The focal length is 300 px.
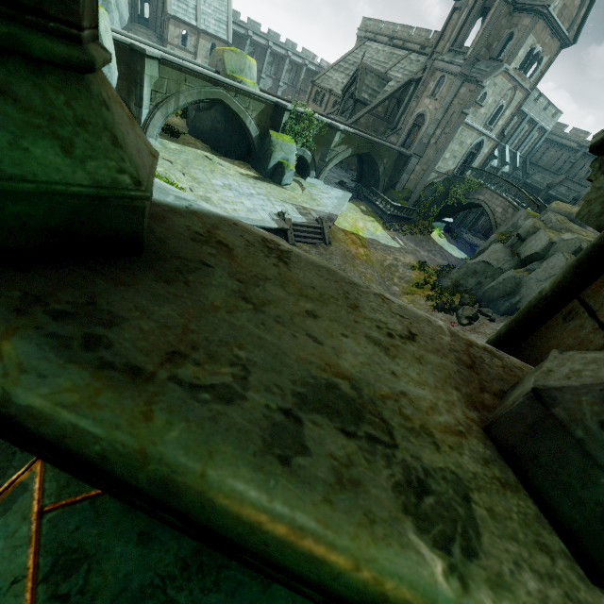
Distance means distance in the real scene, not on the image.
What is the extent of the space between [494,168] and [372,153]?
1914cm

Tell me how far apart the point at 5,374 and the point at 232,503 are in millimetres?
333

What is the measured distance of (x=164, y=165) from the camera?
57.0 ft

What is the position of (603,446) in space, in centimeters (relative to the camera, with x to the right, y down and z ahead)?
(46, 22, 46)

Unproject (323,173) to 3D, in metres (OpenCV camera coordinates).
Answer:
(1.96, -11.90, 27.91)

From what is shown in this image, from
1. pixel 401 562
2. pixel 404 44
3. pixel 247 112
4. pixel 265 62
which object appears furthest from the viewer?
pixel 265 62

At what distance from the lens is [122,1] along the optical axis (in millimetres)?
37594

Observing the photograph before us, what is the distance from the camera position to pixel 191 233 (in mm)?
777

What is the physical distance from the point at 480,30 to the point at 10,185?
38.3 meters

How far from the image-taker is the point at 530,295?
16078mm

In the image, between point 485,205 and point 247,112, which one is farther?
point 485,205

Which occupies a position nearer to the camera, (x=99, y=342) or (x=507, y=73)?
(x=99, y=342)

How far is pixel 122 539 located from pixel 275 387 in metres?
0.64

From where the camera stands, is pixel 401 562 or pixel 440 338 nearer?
pixel 401 562

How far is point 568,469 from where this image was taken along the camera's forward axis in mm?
494

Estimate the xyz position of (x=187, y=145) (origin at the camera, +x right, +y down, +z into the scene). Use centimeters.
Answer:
(-849, -1156, 2236)

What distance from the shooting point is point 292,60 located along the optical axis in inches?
2090

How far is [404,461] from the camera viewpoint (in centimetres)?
50

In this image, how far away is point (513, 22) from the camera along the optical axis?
25.8 metres

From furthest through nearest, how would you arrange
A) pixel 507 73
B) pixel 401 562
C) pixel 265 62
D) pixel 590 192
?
pixel 265 62 > pixel 507 73 > pixel 590 192 > pixel 401 562

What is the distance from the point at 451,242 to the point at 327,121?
2073cm

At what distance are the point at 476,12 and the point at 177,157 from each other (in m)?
29.6

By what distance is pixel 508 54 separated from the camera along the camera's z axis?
26.2 meters
